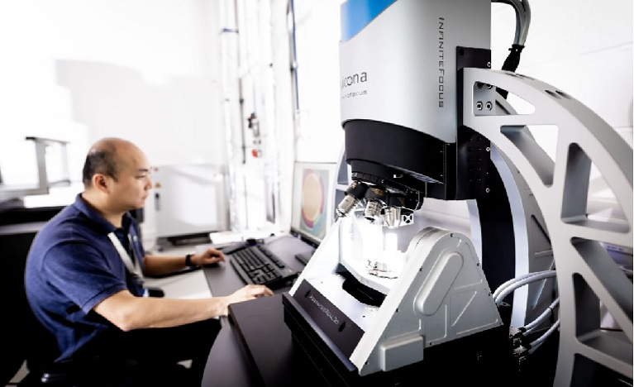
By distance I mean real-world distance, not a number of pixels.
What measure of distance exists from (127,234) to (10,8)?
13.5 feet

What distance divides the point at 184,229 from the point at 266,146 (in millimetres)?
2059

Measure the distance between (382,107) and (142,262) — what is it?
1.72 m

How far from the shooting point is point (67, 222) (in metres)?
1.34

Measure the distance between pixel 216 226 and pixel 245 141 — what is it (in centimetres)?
121

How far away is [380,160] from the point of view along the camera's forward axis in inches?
22.0

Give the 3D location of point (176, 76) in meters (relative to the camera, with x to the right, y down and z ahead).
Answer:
(-1.76, -1.47, 4.77)

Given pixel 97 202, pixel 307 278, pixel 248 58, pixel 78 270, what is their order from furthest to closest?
pixel 248 58, pixel 97 202, pixel 78 270, pixel 307 278

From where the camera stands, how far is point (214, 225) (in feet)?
15.1

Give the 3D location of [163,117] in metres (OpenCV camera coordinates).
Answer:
(-1.93, -0.96, 4.78)

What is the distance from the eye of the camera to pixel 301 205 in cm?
179

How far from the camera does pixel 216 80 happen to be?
16.1 feet

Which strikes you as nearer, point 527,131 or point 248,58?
point 527,131

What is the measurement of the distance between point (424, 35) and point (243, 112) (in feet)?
12.5

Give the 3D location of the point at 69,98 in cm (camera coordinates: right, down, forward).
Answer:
(-288, -110, 444)

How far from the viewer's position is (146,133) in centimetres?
474

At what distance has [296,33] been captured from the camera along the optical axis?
2172mm

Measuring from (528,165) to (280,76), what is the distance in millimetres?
2082

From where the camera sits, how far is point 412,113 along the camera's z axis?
521 millimetres

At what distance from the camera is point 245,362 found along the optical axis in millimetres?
704

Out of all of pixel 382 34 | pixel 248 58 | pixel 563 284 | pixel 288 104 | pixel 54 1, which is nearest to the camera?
pixel 563 284

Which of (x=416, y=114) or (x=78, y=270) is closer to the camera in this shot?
(x=416, y=114)

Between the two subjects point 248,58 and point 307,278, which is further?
point 248,58
